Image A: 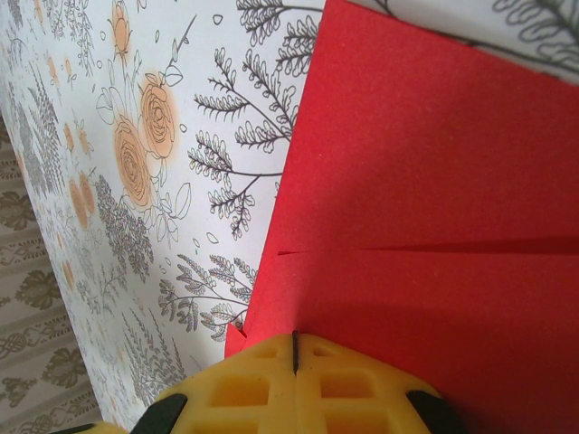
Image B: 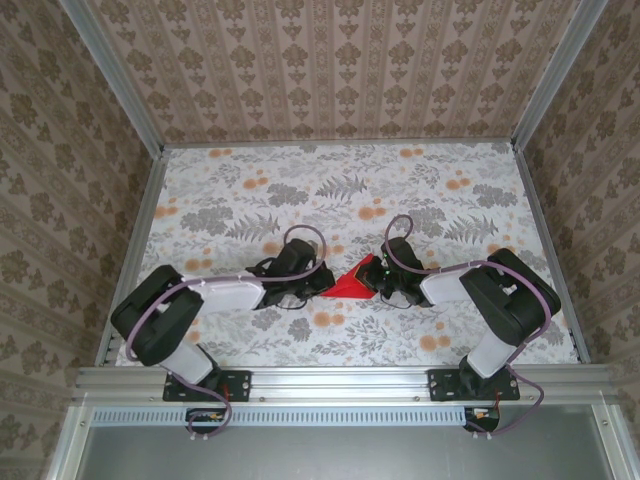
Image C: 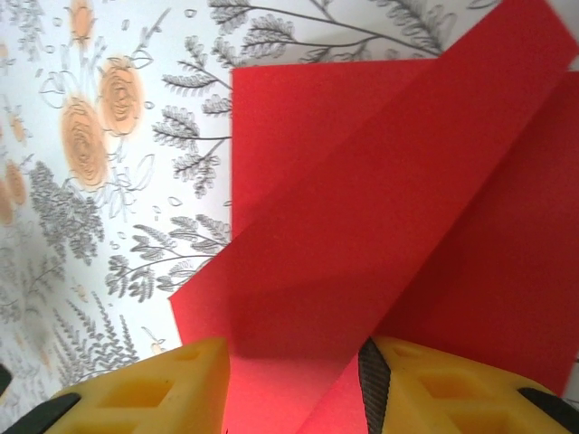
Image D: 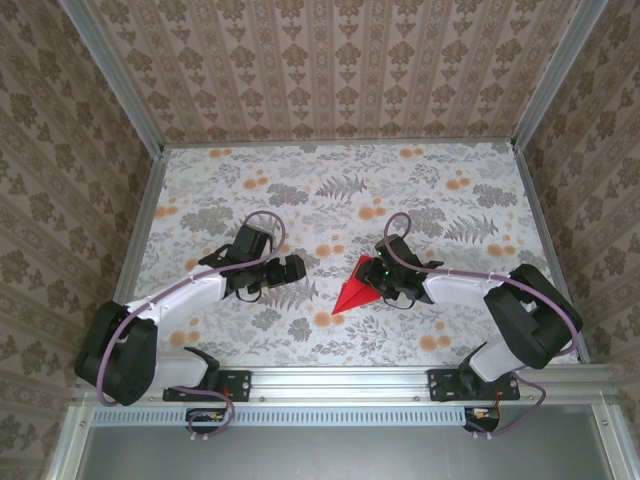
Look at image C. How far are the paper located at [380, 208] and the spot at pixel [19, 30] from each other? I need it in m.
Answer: approx 0.207 meters
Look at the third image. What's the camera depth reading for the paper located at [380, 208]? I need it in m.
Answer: Roughly 0.079 meters.
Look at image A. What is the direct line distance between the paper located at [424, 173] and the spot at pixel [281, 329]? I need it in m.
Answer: Roughly 0.061 meters.
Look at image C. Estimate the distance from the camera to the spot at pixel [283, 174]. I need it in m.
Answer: 0.100 meters or so.
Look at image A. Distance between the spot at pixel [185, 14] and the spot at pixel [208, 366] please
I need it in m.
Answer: roughly 0.132 meters
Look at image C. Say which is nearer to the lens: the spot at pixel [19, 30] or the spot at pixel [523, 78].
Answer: The spot at pixel [523, 78].
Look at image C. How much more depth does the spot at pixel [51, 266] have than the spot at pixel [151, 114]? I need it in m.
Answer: The spot at pixel [51, 266] is 0.096 meters farther back.
